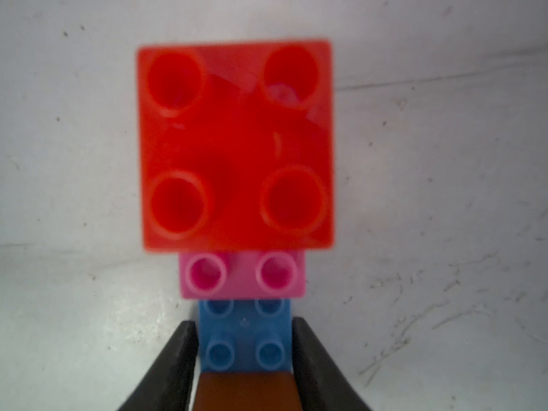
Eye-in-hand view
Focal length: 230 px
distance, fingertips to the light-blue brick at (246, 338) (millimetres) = 19
